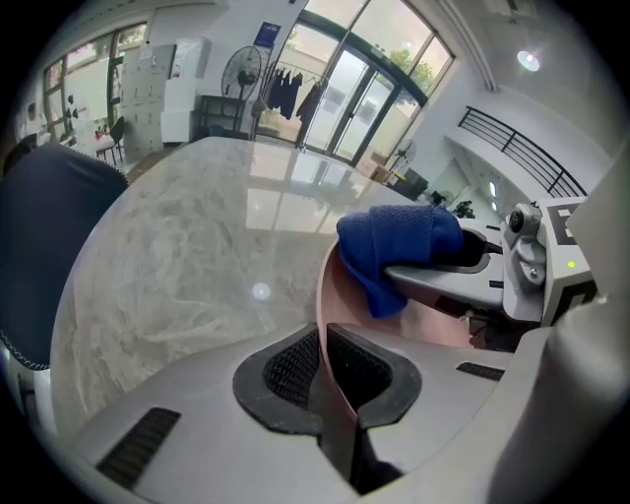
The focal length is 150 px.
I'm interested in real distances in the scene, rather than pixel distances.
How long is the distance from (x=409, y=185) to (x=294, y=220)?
4.403 m

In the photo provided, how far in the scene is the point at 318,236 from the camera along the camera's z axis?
0.627 feet

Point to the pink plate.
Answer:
(433, 330)

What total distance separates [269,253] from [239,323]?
2.81 inches

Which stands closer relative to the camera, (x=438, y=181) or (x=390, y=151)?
(x=390, y=151)

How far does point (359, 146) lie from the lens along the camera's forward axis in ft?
10.566

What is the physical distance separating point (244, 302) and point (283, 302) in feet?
0.104

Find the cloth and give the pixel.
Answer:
(394, 246)

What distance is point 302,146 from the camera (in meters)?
2.856

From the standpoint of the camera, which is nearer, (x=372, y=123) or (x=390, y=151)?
(x=372, y=123)

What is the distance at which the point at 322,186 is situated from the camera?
0.295 meters

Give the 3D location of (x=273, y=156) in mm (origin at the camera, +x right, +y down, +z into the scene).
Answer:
(-111, -226, 309)

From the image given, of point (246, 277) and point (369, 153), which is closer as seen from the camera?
point (246, 277)

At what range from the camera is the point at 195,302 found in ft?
0.298

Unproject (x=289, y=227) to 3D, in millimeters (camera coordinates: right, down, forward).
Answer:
(-37, -30, 181)

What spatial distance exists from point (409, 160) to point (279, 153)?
174.10 inches

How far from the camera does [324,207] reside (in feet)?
0.801

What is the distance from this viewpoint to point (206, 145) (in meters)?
0.239

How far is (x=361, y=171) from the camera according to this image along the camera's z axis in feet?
10.967
